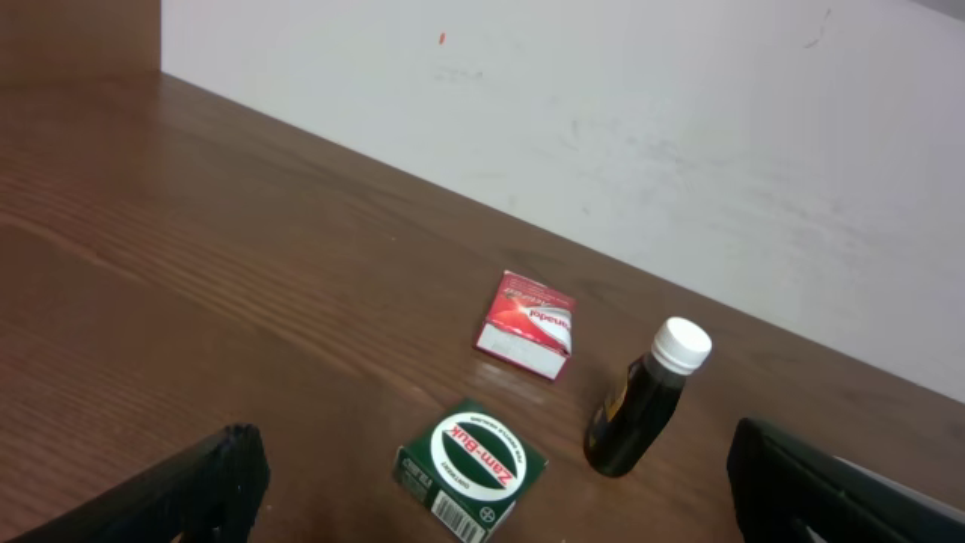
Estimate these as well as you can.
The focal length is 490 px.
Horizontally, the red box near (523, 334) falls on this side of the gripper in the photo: right
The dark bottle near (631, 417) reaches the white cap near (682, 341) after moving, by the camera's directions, 2.2 centimetres to the right, 4.9 centimetres up and 2.3 centimetres back.
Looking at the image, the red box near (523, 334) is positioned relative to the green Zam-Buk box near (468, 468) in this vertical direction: up.
